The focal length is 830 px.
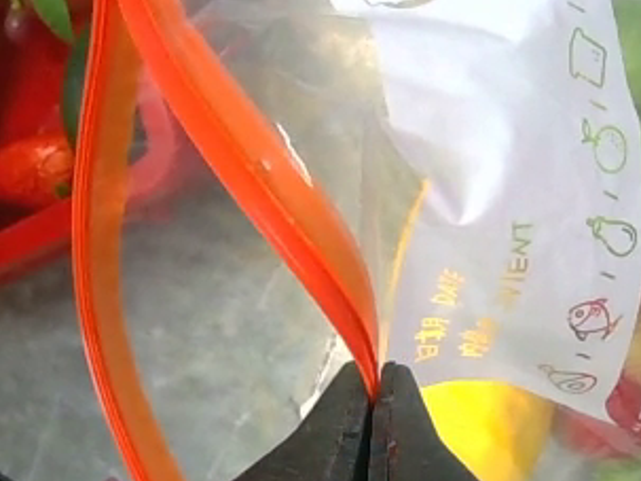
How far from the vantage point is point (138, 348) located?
1.414 ft

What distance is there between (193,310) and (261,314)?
0.04m

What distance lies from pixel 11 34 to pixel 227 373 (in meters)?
0.20

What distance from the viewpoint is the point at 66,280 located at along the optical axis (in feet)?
1.49

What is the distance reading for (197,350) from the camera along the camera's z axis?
1.359 ft

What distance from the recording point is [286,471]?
3.70 inches

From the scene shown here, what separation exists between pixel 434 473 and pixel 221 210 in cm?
32.5

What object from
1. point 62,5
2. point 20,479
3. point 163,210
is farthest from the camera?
point 20,479

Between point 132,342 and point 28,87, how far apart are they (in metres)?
0.15

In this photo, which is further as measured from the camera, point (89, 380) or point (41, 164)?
point (89, 380)

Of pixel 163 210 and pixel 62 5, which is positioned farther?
pixel 163 210

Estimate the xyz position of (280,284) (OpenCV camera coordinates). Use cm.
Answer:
(-1.8, 2.1, 39.3)

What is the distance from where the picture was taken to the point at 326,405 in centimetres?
12.1

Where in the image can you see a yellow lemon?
[500,424]

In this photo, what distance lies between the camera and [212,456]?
41.0 centimetres

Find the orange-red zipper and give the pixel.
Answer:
(210, 126)

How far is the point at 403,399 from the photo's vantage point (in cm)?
12.2

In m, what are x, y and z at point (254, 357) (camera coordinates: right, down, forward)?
(-0.031, 0.056, 0.399)

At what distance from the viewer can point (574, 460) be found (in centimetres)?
30.4
